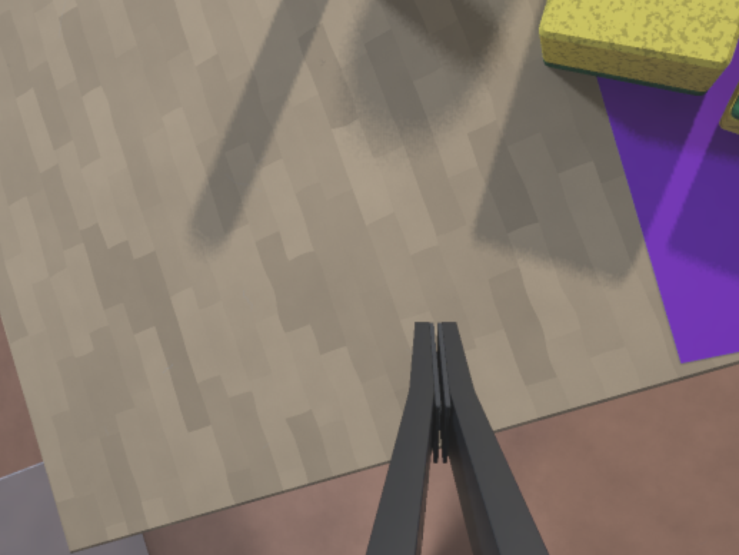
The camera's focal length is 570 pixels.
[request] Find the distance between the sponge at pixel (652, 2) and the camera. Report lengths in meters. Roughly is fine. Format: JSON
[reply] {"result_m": 0.21}
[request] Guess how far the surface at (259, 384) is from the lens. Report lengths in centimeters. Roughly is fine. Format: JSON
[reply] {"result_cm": 32}
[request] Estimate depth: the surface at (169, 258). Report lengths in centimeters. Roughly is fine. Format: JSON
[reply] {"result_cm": 34}
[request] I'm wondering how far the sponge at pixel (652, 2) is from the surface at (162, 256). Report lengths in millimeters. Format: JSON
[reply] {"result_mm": 282}
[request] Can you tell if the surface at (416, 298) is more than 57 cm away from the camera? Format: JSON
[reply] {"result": false}
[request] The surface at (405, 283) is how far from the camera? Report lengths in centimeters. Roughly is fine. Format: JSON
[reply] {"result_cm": 29}
